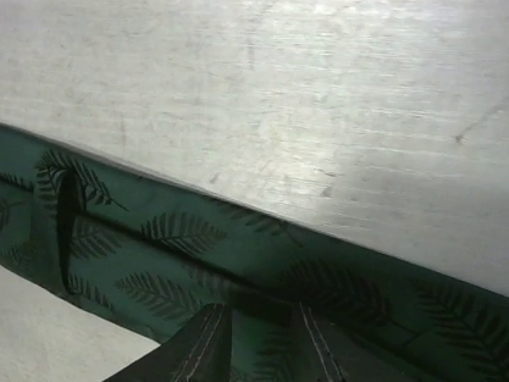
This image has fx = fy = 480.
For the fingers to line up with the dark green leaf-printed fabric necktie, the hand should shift 4.0 cm to the left.
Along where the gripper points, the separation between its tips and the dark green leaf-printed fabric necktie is 2.4 cm.
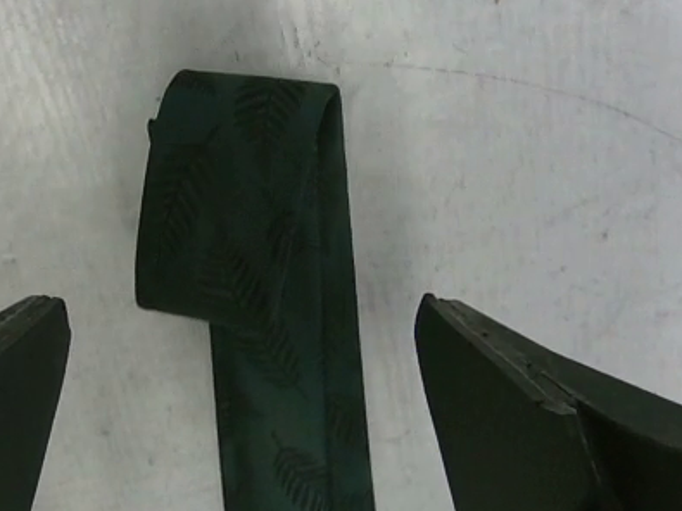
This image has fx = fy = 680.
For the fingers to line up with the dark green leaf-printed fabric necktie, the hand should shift 0.3 cm to the right.
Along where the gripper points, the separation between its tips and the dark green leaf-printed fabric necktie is 2.9 cm.
